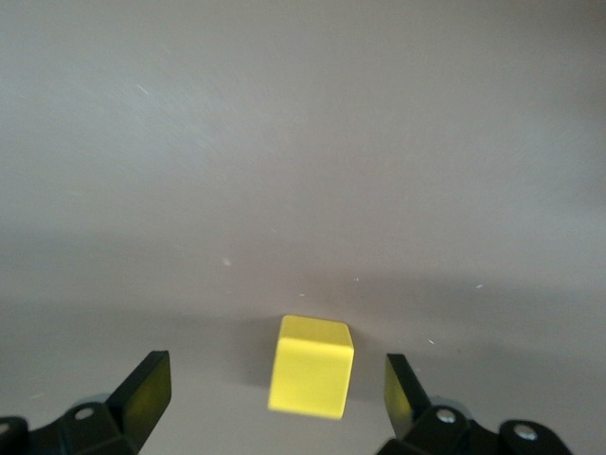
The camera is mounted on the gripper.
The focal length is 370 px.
Say the depth of the yellow block at (311, 365). (Unit: centimetres) Just the number. 23.8
What lateral and vertical jog brings the TCP onto the line toward the yellow block at (311, 365) in centimetres? Just the number. Count right and up as positive. [1.6, -3.7]
